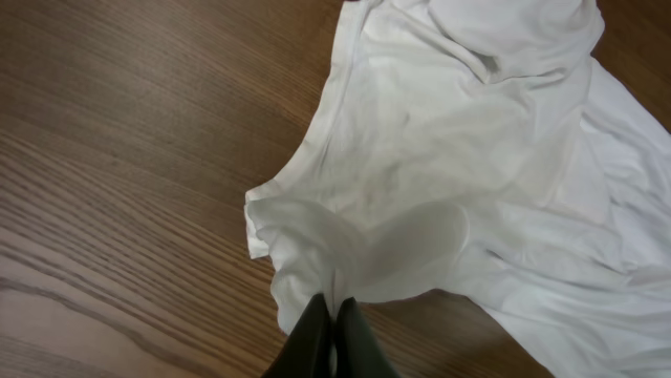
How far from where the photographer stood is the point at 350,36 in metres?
0.309

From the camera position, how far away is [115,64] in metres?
0.277

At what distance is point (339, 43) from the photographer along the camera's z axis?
30.8cm

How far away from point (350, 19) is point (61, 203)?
11.52 inches

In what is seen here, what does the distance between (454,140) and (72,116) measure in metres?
0.332

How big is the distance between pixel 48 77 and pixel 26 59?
19mm

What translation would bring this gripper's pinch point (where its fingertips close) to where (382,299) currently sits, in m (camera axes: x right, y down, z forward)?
(0.046, 0.074, 0.238)

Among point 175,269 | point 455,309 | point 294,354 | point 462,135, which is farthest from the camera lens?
point 455,309

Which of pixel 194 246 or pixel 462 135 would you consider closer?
pixel 194 246

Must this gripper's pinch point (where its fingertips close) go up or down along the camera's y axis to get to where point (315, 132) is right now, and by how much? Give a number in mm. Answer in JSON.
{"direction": "up", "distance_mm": 85}

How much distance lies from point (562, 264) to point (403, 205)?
0.186 meters

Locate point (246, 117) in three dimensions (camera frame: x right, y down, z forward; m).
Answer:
(-0.078, -0.064, 0.298)

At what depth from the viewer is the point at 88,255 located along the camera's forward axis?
11.17 inches

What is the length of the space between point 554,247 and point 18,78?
50.9 cm

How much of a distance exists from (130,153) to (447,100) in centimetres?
28.6

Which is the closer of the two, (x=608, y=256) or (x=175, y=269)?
(x=175, y=269)

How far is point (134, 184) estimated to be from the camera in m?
0.286

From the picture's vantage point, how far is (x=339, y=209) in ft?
1.049

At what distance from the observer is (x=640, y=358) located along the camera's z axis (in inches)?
15.41

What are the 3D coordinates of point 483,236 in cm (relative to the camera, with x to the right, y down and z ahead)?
(15.0, 4.7, 34.4)

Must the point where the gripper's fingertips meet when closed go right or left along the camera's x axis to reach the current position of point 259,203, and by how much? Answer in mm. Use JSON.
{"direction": "left", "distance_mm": 66}

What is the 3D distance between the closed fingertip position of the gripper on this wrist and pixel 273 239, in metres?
0.213

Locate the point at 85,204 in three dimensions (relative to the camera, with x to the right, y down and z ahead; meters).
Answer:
(-0.208, 0.012, 0.280)

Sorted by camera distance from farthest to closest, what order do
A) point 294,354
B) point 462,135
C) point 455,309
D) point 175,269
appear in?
point 455,309
point 462,135
point 175,269
point 294,354

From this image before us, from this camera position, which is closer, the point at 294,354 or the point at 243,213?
the point at 294,354

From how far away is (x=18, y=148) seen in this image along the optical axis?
0.269 metres

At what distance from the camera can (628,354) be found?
388 millimetres
